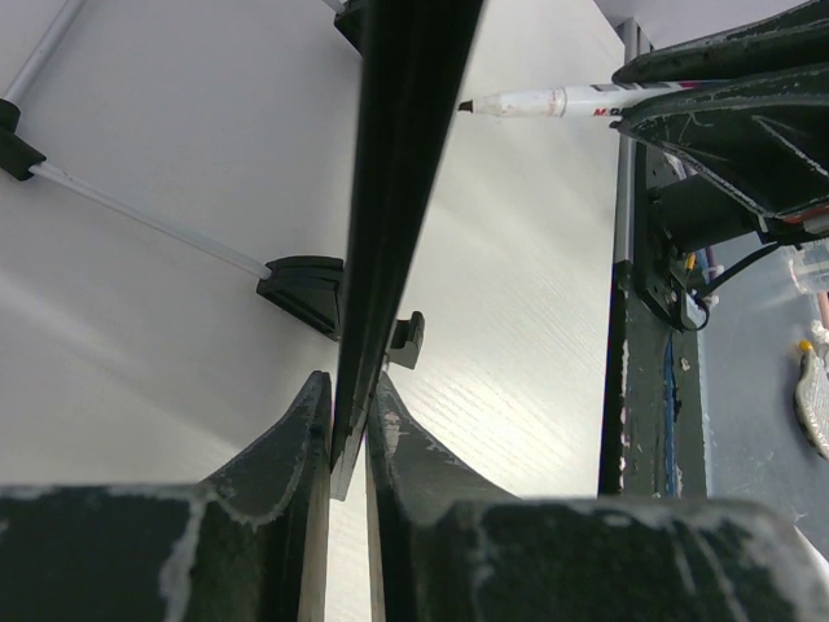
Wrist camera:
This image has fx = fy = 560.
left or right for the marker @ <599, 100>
right
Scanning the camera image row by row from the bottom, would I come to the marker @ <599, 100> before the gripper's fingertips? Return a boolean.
false
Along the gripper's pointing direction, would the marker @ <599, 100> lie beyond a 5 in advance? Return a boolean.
false
